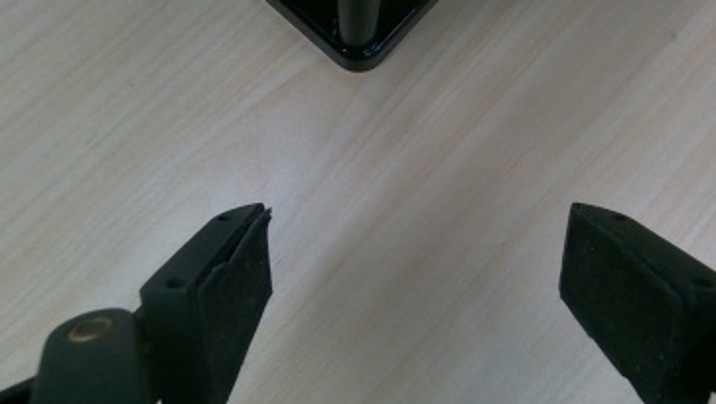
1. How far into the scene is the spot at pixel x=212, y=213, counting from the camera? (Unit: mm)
Roughly 178 millimeters.
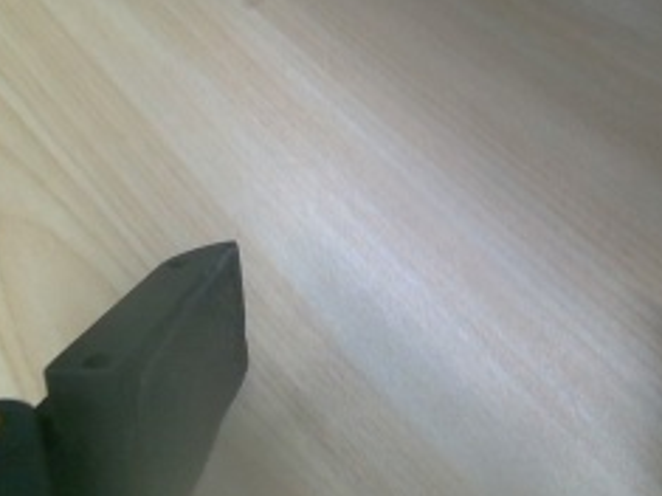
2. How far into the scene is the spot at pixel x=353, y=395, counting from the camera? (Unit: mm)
Roughly 111 millimeters.
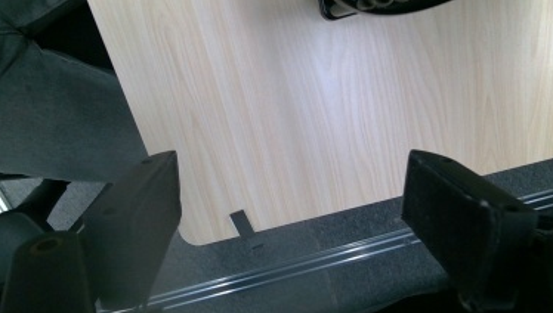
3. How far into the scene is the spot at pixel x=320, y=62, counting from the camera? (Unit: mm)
Roughly 377 millimeters.
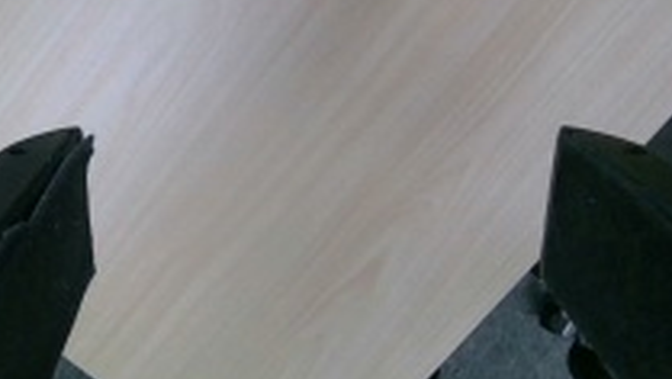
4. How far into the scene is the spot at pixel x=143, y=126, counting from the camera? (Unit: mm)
Roughly 385 millimeters.
